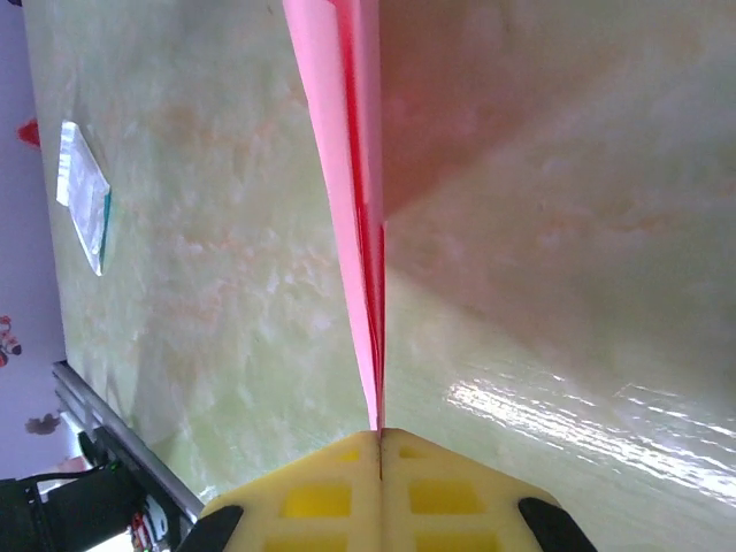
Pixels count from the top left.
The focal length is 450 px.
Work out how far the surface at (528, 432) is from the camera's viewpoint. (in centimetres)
Approximately 13.9 centimetres

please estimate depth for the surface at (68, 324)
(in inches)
Approximately 21.8 inches

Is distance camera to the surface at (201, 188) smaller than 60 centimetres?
Yep

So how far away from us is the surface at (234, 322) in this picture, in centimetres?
Approximately 25.9 centimetres

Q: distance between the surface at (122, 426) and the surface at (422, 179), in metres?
Approximately 0.437 metres

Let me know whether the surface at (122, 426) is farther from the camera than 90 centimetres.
Nope

